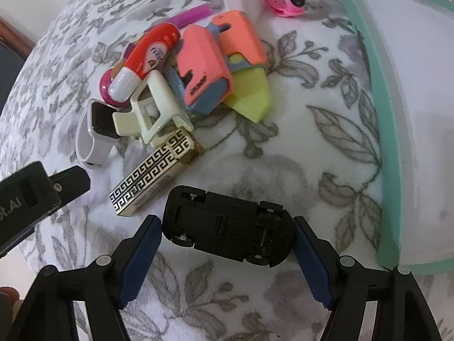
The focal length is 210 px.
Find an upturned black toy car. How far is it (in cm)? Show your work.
Pixel: (226, 233)
Edge pixels: (222, 257), (234, 197)
Apparent size = √((234 − 222)² + (257 − 197)²) = 61 px
True size ≈ 3.3 cm
Depth = focal length × true size / apparent size = 210 × 3.3 / 61 = 11.4 cm
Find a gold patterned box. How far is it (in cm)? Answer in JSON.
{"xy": [154, 174], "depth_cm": 14.2}
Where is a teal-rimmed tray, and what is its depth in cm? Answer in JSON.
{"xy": [389, 167], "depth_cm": 10.1}
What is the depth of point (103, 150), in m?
0.16
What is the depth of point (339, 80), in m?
0.14
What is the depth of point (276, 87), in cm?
15.0
